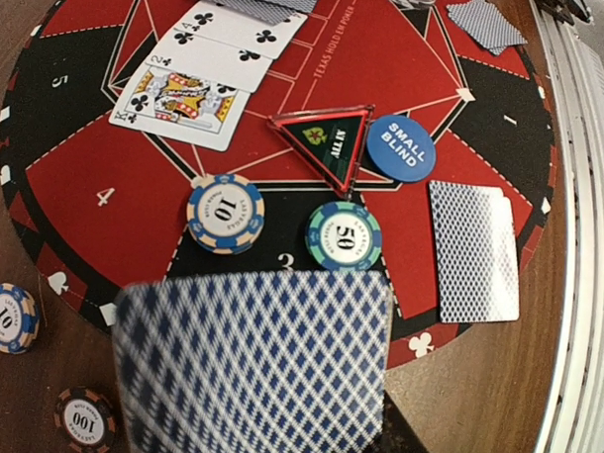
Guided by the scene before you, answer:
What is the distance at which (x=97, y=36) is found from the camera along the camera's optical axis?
0.668ft

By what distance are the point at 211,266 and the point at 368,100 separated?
147 millimetres

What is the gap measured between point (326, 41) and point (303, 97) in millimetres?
60

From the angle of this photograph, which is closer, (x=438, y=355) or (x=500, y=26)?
(x=438, y=355)

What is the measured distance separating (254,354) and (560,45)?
47.3 centimetres

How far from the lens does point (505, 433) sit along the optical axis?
16.5 cm

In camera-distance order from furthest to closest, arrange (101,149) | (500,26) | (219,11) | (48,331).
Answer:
(500,26)
(219,11)
(101,149)
(48,331)

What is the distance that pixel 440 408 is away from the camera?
16.6 cm

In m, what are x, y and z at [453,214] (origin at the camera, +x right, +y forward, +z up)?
(0.095, 0.195, 0.008)

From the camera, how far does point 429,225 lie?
19.2 centimetres

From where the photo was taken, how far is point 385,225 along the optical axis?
7.44 inches

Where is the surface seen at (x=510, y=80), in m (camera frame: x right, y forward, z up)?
(0.188, 0.243, 0.134)

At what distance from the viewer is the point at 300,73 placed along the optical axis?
0.211 meters

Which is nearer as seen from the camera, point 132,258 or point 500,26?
point 132,258

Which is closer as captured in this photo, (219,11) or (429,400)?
(429,400)

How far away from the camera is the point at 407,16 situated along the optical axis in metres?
0.245

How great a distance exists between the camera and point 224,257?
0.173 metres

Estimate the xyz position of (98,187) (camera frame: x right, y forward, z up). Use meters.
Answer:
(-0.122, 0.174, 0.024)

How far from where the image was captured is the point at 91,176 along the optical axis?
0.574 feet

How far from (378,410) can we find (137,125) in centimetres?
20.1

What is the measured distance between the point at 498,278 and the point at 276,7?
257 millimetres

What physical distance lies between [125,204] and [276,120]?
10.1 centimetres

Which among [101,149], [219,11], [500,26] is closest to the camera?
[101,149]
